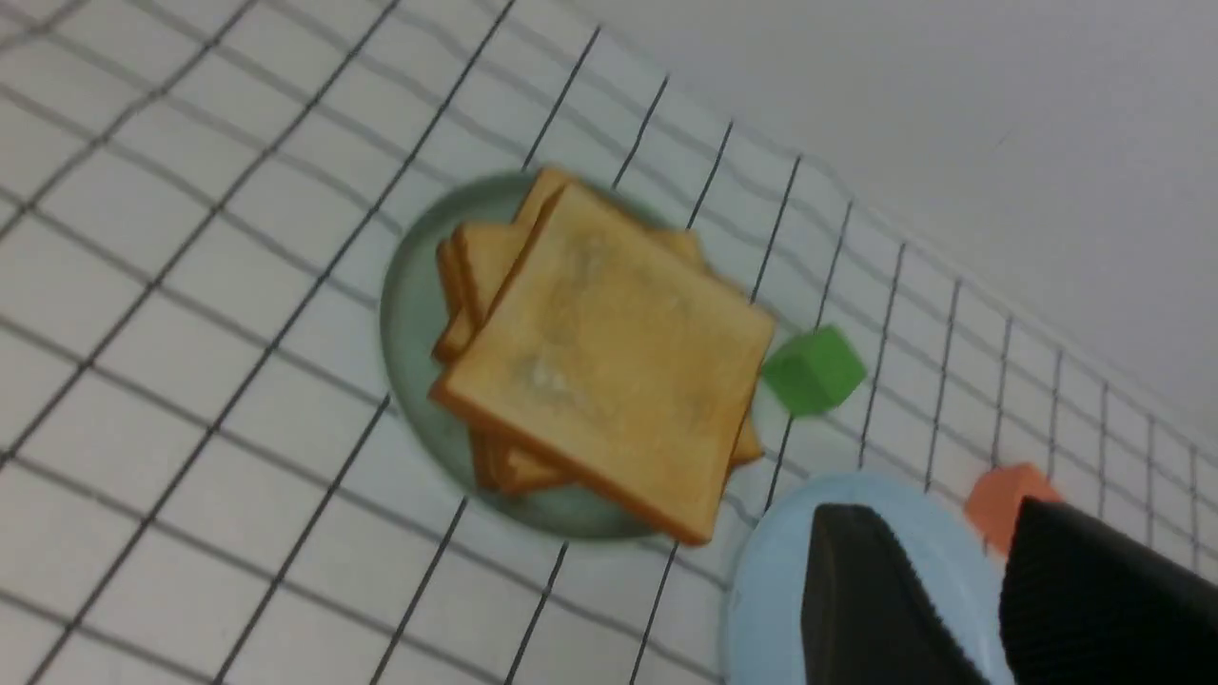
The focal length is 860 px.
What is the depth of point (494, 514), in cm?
34.8
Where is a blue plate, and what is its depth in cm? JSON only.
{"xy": [763, 645], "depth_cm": 39.0}
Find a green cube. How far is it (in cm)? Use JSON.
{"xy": [814, 372], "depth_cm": 42.7}
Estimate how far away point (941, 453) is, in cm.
49.2
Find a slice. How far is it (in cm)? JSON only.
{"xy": [602, 372], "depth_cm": 33.2}
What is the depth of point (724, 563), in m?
0.393
